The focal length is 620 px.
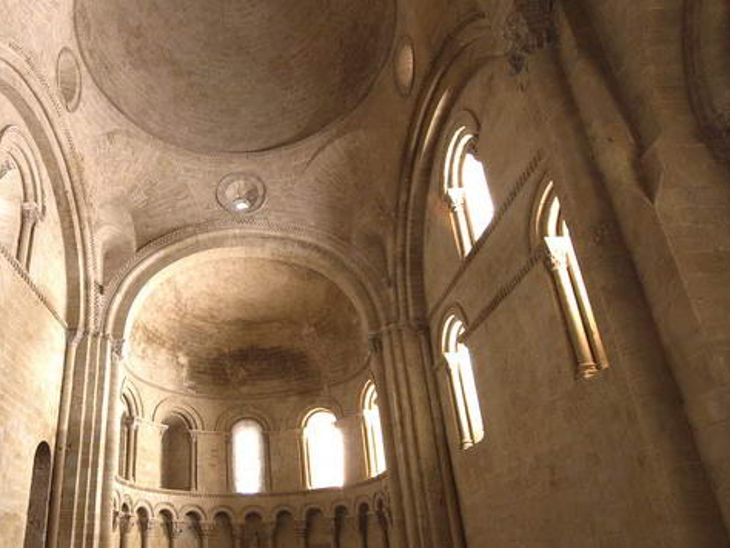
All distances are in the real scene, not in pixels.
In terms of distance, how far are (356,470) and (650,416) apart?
15.4 metres

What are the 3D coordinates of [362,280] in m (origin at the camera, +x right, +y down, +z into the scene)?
(-0.14, 0.19, 16.72)

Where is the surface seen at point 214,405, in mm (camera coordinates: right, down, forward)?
(-5483, 4787, 21726)

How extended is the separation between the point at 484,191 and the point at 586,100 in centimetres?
475

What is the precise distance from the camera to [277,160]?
1645cm

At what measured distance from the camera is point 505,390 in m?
10.7

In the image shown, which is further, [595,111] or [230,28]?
[230,28]

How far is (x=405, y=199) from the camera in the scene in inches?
585

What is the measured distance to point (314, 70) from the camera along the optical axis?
616 inches

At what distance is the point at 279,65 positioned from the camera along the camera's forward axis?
1580 centimetres

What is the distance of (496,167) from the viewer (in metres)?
10.7

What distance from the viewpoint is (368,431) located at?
20.1 m

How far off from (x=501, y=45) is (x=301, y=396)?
629 inches

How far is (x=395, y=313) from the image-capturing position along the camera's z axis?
1559 centimetres

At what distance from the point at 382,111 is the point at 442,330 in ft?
17.7

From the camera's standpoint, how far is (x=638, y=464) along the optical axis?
7221 millimetres

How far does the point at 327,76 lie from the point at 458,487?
33.4 ft

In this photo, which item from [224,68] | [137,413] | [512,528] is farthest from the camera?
[137,413]

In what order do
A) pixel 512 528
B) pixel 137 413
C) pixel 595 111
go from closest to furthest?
pixel 595 111 → pixel 512 528 → pixel 137 413

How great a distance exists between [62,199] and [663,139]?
12.0 metres

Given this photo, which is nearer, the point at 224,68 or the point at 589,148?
the point at 589,148

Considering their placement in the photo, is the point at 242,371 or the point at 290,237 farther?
the point at 242,371

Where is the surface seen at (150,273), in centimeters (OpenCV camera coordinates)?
(-583, -2, 1598)
